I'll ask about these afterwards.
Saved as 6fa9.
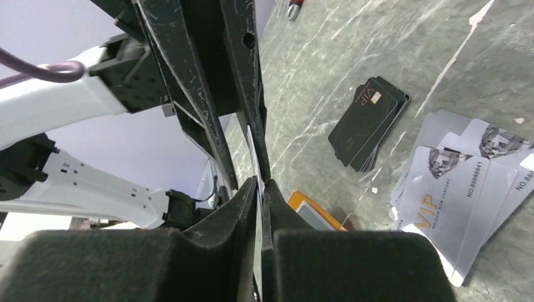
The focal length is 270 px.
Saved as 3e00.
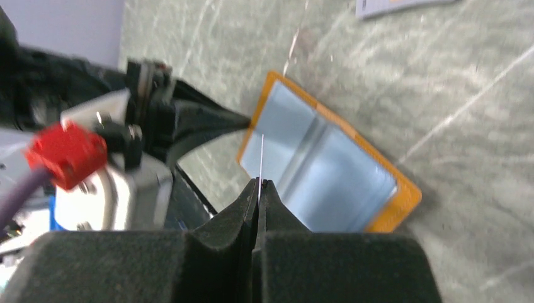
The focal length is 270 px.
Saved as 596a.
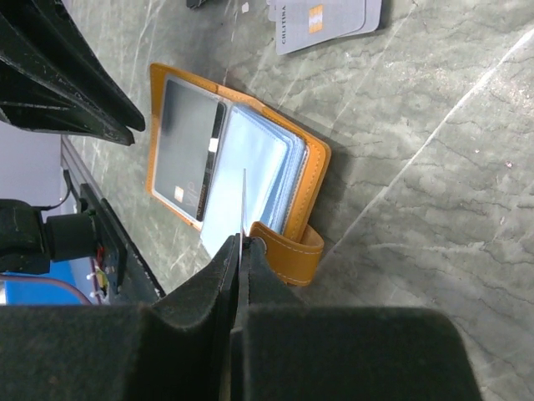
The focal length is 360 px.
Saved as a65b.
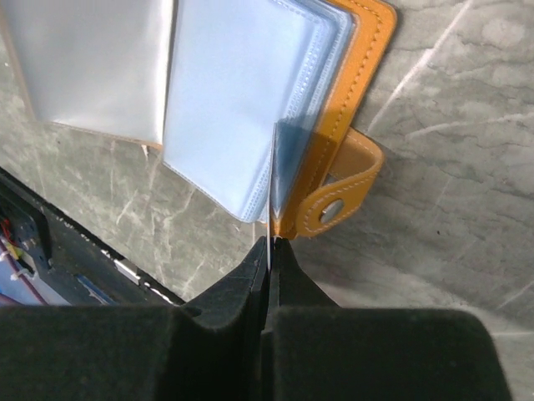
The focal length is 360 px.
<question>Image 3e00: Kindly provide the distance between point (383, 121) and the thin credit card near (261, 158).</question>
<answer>11.3 cm</answer>
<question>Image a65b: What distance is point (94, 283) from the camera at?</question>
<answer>35.1 cm</answer>
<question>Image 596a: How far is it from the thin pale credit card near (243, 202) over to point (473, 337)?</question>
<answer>12.1 cm</answer>
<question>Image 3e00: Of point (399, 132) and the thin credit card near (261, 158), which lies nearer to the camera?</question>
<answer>Point (399, 132)</answer>
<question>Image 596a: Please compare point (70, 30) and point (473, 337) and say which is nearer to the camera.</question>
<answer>Point (473, 337)</answer>
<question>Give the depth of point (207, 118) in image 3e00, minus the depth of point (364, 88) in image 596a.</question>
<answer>6.0 cm</answer>
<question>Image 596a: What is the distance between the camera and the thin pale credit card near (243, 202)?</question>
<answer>19.9 cm</answer>
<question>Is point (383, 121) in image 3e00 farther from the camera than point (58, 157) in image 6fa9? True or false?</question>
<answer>False</answer>
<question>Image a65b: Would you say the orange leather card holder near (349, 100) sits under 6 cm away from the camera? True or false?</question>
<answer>False</answer>
